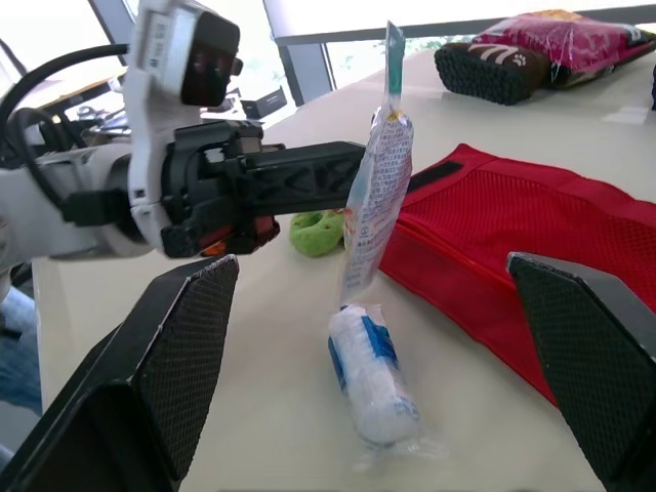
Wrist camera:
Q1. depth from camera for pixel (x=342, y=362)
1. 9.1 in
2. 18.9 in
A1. 1.

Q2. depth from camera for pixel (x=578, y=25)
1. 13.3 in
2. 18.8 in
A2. 2.

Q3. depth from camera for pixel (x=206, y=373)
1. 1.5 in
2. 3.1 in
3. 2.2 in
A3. 2.

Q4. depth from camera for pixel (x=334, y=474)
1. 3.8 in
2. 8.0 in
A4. 2.

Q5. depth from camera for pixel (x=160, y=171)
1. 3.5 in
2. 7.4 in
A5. 2.

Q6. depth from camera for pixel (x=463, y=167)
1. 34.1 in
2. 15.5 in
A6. 2.

